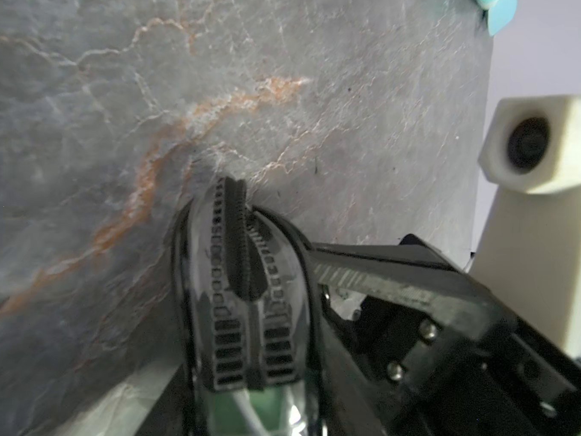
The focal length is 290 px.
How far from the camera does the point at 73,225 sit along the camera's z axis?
0.248ft

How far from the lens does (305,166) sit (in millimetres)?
157

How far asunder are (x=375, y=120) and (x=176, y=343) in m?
0.185

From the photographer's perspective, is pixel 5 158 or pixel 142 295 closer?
pixel 5 158

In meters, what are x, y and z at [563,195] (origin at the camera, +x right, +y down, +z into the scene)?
(0.087, -0.007, 0.106)

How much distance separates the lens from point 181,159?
3.91 inches

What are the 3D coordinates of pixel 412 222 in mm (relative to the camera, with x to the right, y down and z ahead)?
(119, 4, 308)

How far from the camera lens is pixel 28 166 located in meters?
0.066

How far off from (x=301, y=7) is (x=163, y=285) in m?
0.133

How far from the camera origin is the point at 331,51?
0.530 feet

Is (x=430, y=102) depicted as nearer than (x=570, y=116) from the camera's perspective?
No

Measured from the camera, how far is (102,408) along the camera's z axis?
0.089 m

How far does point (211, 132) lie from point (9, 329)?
0.083 m

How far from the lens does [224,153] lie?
114mm

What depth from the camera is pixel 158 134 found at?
9.2 cm

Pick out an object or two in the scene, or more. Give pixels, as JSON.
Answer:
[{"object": "zipper", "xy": [239, 270]}]

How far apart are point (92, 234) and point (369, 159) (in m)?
0.183

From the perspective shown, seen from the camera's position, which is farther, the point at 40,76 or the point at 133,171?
the point at 133,171
